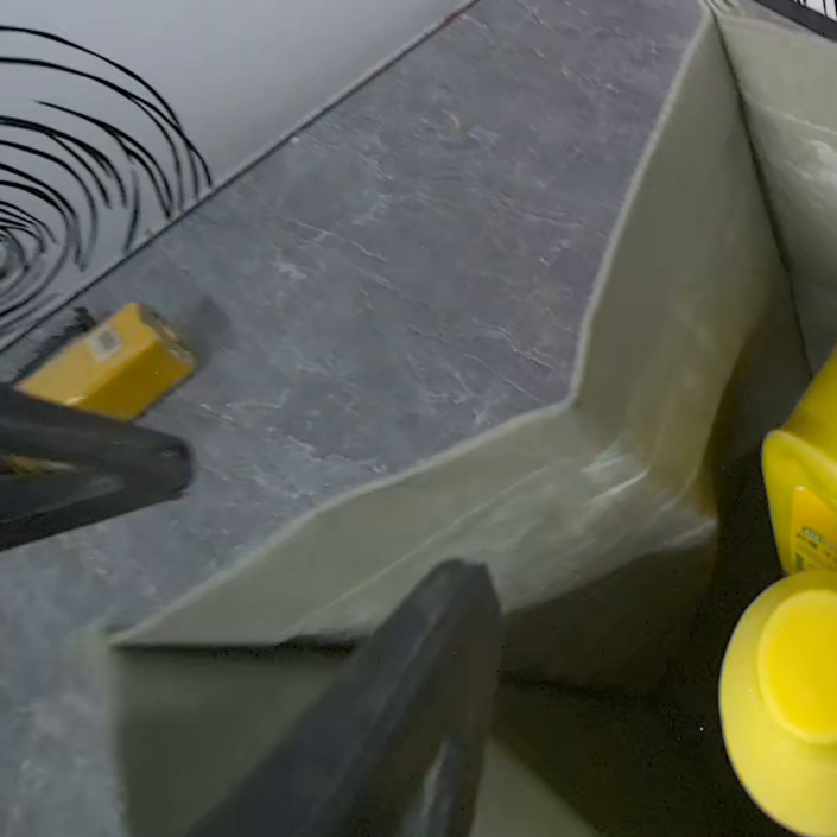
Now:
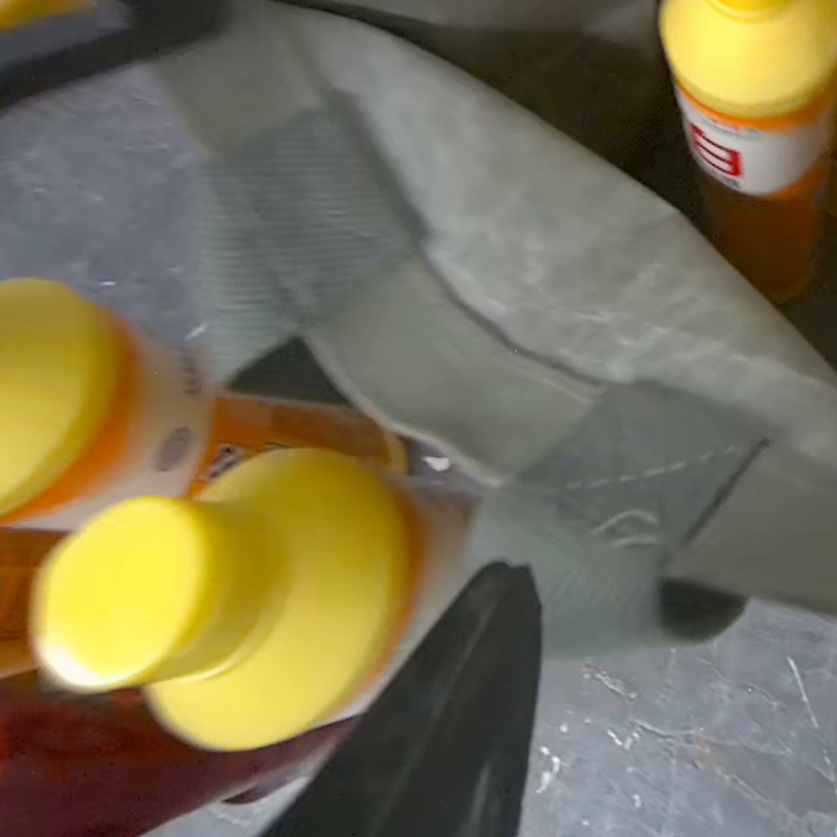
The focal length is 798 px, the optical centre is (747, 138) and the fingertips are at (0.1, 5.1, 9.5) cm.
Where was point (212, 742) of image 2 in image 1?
out of view
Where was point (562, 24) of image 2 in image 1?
[613, 567]
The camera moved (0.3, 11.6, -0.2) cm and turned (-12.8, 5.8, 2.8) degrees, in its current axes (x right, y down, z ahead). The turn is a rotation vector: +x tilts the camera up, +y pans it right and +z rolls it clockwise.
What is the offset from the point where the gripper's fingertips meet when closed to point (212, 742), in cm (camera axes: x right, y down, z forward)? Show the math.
Same point in image 1: out of view, so can't triangulate
Depth by eye: about 16.0 cm
Right of the camera: about -10.7 cm
Down from the camera: about 11.3 cm
Offset = (right, down, depth) - fingertips = (-10.7, 11.3, 16.0) - (0.1, 5.1, 9.5) = (-10.8, 6.2, 6.5) cm
Between the fingers? no
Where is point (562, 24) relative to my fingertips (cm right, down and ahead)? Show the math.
Same point in image 1: (613, 567)
Lens distortion: small, but non-square pixels can throw off triangulation
Depth by eye: about 27.5 cm
Right of the camera: about -6.4 cm
Down from the camera: about -3.7 cm
Offset = (right, down, depth) - fingertips = (-6.4, -3.7, 27.5) - (0.1, 5.1, 9.5) = (-6.5, -8.8, 18.0) cm
Between the fingers? no
